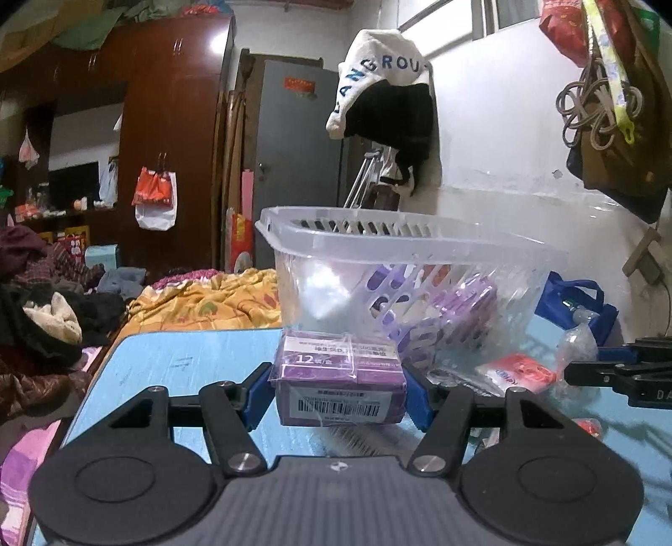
Give the pixel coordinates of the blue tabletop.
<184, 360>
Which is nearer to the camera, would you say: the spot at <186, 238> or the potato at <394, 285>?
Not found.
How much deeper does the spot at <281, 179> sit in the image than the purple box at <341, 388> in millimetres?
2370 millimetres.
